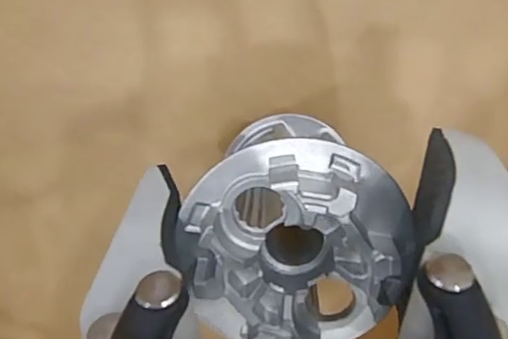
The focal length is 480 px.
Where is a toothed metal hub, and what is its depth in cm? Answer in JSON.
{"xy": [297, 235], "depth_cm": 11.5}
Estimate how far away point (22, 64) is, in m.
0.16
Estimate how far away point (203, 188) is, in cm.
10.8
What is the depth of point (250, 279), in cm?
11.2
